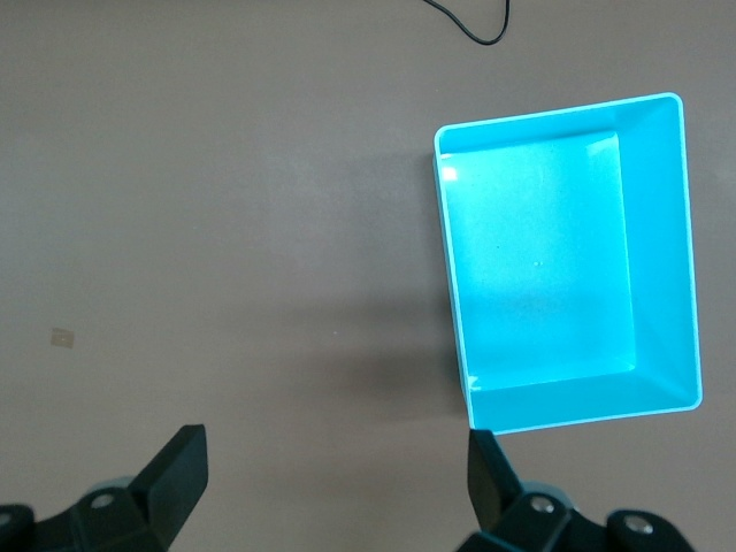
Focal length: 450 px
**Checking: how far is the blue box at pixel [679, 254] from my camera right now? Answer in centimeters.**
Its depth is about 45.6 centimeters.

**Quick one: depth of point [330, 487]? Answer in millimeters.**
Roughly 581 millimeters.

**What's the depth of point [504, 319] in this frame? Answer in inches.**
21.8 inches or so.

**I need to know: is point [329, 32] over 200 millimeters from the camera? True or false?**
True

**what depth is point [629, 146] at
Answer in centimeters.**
The depth is 50.9 centimeters.

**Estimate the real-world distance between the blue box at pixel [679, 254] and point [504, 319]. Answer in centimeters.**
My estimate is 19.6 centimeters.

